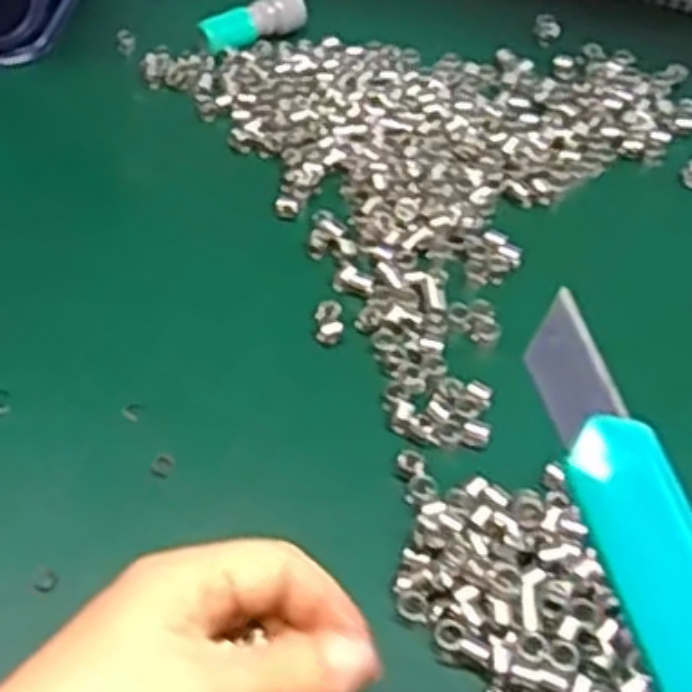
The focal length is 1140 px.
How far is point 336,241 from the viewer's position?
0.52 m

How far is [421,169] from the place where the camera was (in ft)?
1.80

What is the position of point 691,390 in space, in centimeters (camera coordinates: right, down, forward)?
(14.2, 1.8, 48.8)

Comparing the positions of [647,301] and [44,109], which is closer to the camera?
[647,301]

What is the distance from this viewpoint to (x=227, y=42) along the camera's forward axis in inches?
24.35

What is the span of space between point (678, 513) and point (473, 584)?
0.15 m

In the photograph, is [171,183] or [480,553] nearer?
[480,553]

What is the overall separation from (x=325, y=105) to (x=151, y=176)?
100 mm

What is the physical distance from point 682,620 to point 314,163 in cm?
34.7

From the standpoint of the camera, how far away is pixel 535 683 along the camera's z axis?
381mm

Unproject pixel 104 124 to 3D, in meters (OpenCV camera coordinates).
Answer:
(-0.128, -0.117, 0.586)

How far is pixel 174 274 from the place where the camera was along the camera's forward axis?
516 mm

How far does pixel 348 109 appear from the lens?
58.6 centimetres

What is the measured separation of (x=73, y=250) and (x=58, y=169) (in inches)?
2.41

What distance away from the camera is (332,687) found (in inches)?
12.41

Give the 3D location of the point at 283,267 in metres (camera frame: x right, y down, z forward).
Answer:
(-0.029, -0.036, 0.515)

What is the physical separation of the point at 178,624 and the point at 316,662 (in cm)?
3.9

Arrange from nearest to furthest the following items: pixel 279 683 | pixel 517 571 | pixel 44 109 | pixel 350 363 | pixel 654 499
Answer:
pixel 654 499 < pixel 279 683 < pixel 517 571 < pixel 350 363 < pixel 44 109

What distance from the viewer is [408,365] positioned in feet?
1.54

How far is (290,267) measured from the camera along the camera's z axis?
51.5 centimetres

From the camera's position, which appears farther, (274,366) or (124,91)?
(124,91)

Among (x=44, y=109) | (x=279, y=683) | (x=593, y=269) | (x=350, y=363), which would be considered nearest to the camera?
(x=279, y=683)

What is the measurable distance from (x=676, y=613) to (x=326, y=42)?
0.44 m
